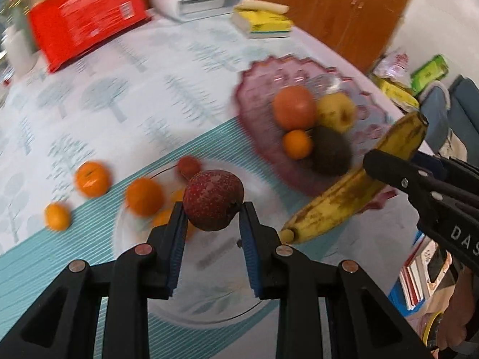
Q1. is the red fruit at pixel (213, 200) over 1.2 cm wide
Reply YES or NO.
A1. YES

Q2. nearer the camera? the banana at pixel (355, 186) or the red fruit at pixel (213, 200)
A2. The red fruit is nearer.

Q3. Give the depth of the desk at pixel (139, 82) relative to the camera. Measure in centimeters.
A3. Looks like 36.6 cm.

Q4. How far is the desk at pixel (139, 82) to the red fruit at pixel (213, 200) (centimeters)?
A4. It's about 32.9 cm.

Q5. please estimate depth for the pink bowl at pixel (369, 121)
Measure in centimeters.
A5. Its depth is about 30.8 cm.

